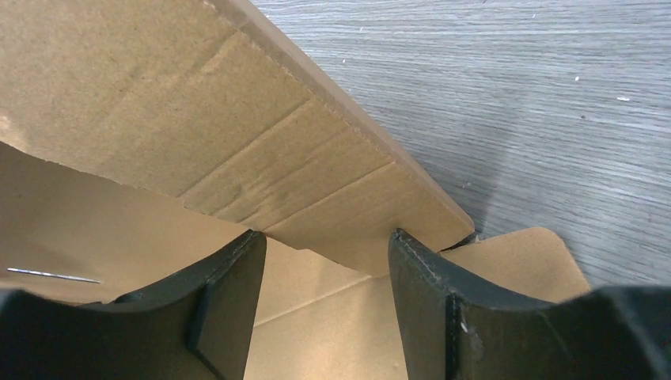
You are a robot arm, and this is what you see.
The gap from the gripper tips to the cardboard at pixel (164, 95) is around 9 cm.
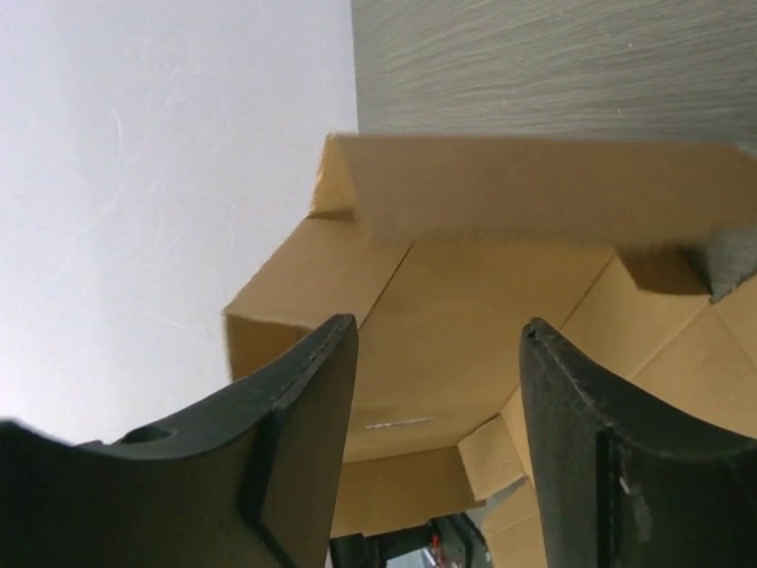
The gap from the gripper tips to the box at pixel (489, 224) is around 4 cm.
